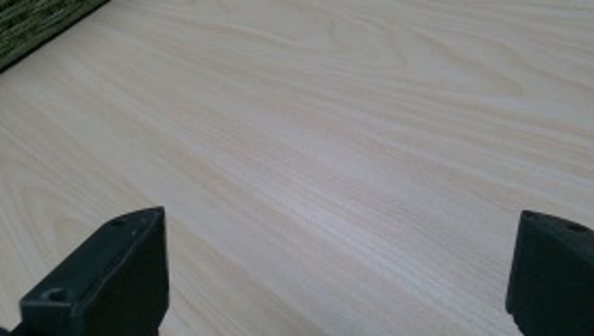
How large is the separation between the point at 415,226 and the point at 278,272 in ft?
0.176

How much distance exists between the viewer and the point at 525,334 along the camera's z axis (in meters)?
0.092

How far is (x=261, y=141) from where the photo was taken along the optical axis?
0.228m

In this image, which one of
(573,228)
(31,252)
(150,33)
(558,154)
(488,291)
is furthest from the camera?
(150,33)

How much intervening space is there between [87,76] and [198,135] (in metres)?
0.126

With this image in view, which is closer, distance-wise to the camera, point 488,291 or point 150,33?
point 488,291

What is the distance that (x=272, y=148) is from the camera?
223 mm

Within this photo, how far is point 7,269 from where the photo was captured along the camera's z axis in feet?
0.710

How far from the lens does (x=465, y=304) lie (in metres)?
0.149

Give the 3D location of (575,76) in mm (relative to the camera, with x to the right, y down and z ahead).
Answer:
(117, -38, 200)

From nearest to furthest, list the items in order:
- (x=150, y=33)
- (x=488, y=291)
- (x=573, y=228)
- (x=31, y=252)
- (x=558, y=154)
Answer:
(x=573, y=228) < (x=488, y=291) < (x=558, y=154) < (x=31, y=252) < (x=150, y=33)

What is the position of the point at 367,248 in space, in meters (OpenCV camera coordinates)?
(0.026, 0.030, 0.173)

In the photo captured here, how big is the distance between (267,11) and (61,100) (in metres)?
0.146

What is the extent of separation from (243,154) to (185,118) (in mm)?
53

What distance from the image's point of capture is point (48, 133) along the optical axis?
0.942 feet

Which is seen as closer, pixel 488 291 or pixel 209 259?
pixel 488 291

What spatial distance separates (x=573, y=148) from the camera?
0.177 m

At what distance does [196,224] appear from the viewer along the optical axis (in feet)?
0.667

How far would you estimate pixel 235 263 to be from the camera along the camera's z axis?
0.605 ft

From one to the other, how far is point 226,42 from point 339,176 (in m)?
0.143

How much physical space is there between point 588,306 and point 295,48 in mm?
223

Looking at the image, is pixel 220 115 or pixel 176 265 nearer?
pixel 176 265

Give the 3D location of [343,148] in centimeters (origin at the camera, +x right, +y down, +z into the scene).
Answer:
(2.0, -0.8, 21.0)
